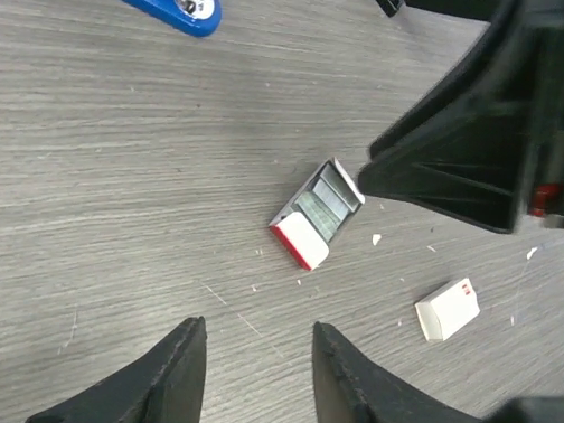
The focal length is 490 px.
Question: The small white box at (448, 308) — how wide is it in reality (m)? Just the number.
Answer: 0.034

